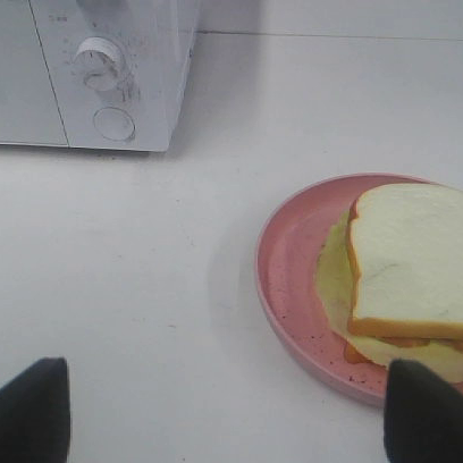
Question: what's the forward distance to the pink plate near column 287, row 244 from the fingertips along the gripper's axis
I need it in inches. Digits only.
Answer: 12.9

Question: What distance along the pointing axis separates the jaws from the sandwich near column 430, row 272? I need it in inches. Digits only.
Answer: 9.9

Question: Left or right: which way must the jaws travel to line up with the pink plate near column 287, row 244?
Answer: right

